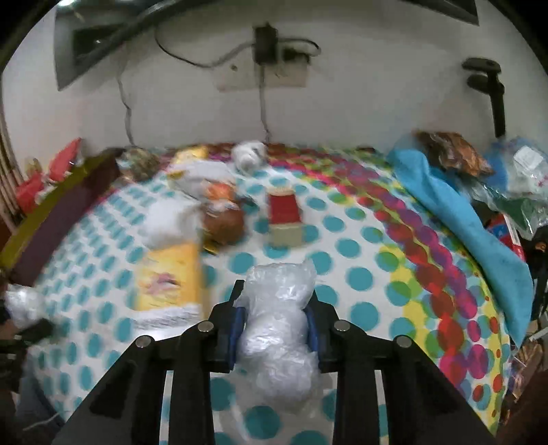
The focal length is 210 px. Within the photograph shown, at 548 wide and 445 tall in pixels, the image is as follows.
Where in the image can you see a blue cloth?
(462, 219)

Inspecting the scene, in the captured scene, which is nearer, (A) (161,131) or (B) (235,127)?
(B) (235,127)

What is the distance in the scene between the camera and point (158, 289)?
0.131 metres

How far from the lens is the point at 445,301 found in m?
0.134

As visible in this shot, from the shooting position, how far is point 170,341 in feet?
0.227

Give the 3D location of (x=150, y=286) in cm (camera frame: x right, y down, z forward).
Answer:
(-9.1, 4.0, 13.3)

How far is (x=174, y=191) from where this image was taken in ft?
0.923

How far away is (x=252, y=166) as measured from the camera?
0.945ft

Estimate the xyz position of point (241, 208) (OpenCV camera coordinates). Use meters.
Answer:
(-0.030, -0.022, 0.192)

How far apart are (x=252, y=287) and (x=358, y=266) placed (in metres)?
0.111

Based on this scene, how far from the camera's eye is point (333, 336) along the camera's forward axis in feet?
0.238

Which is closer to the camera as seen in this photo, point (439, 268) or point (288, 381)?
point (288, 381)

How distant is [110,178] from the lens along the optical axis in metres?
0.325

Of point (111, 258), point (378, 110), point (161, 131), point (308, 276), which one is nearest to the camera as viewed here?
point (308, 276)

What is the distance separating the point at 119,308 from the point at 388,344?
20.8 centimetres

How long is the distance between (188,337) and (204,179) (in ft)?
0.652

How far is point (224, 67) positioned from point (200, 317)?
0.408 m

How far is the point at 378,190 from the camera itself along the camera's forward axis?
0.257 meters
